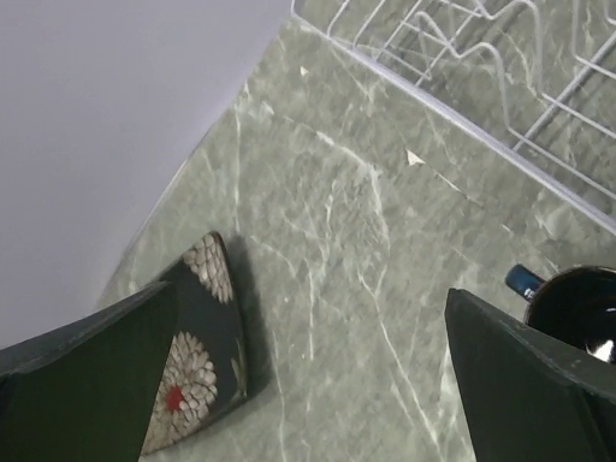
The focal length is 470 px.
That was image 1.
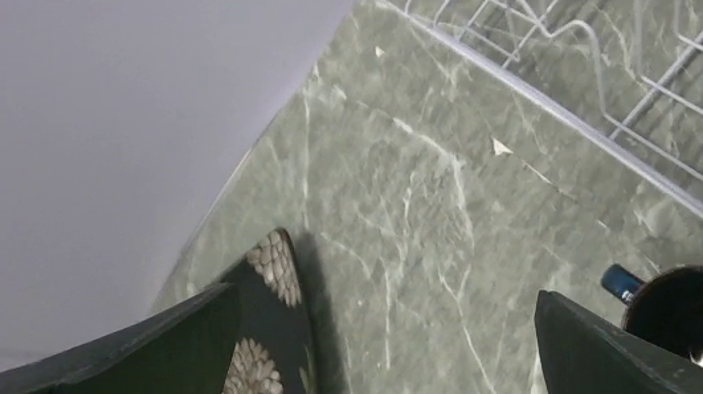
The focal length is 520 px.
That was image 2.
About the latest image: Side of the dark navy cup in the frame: right.
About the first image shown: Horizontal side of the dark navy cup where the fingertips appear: left
